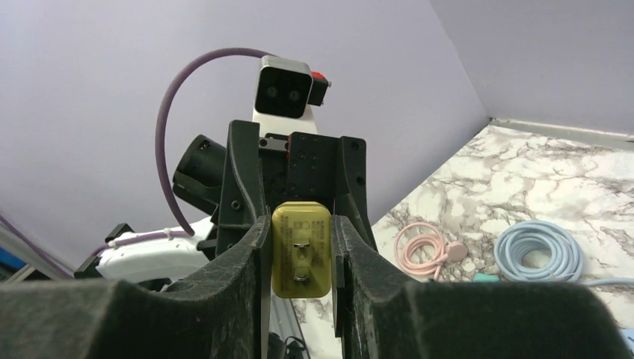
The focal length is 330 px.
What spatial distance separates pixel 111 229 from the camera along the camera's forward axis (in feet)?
2.38

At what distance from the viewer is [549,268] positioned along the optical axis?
46.9 cm

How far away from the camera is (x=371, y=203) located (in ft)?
2.93

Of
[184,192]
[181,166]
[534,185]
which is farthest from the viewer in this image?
[534,185]

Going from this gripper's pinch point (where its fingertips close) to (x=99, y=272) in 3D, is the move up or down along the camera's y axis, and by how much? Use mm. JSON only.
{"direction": "down", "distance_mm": 103}

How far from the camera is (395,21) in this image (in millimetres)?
770

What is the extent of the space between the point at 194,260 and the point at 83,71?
50.2 centimetres

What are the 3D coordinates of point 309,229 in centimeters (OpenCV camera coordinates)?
(-0.4, 1.9, 13.0)

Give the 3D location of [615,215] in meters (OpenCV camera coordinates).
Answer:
(0.465, 0.053, 0.503)

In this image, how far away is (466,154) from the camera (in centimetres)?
83.4

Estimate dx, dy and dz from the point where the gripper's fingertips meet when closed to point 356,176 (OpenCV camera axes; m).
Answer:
(0.034, -0.022, 0.093)

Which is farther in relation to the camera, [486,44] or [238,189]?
[486,44]

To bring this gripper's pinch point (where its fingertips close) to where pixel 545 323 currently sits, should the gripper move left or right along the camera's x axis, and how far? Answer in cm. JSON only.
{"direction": "right", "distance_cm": 2.9}

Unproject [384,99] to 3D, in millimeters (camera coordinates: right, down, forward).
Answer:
(165, -209, 818)

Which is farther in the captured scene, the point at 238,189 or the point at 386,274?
the point at 238,189

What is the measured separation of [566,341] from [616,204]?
2.176ft

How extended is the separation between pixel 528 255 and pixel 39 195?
0.95 metres

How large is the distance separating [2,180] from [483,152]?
1058 mm

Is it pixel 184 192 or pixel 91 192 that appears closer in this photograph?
pixel 184 192

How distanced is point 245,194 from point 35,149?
688 millimetres

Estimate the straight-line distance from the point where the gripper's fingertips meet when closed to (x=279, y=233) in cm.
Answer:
2.2

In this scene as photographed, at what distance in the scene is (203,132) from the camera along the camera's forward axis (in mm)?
717

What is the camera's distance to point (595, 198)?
543 mm

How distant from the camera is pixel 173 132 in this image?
0.70m

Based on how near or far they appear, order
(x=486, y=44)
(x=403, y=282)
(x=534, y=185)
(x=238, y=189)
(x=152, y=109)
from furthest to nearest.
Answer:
(x=486, y=44), (x=152, y=109), (x=534, y=185), (x=238, y=189), (x=403, y=282)

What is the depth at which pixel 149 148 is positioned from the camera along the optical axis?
0.70 metres

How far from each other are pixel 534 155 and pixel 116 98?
0.89 metres
